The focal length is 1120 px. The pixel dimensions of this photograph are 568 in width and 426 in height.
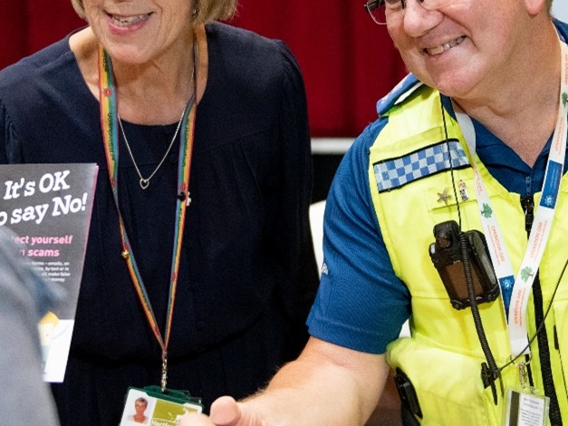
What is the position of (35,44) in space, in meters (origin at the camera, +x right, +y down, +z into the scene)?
(-1.31, -0.89, 5.89)

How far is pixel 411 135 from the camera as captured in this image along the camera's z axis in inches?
77.9

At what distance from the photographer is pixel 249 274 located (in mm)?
2272

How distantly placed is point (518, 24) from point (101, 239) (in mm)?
897

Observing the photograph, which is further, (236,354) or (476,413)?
(236,354)

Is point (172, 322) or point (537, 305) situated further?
point (172, 322)

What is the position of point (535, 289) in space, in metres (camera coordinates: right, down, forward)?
(0.41, 0.12, 1.85)

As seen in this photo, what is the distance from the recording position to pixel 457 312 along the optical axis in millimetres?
1898

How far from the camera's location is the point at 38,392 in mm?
902

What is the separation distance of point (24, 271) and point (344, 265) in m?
1.12

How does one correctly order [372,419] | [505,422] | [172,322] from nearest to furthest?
[505,422]
[172,322]
[372,419]

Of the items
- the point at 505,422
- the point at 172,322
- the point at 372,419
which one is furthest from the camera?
the point at 372,419

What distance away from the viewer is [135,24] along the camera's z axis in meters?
2.22

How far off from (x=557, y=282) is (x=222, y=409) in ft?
1.90

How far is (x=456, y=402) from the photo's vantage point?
1.86 m

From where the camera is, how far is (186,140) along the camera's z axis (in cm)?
227

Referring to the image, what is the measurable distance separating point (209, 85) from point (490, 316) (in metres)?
0.81

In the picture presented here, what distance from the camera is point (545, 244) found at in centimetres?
183

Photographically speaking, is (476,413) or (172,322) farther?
(172,322)

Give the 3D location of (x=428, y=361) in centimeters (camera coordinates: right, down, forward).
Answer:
(24, 25, 191)

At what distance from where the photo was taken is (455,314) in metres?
1.90

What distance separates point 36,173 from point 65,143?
0.55 ft

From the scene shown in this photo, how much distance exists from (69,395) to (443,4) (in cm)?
106
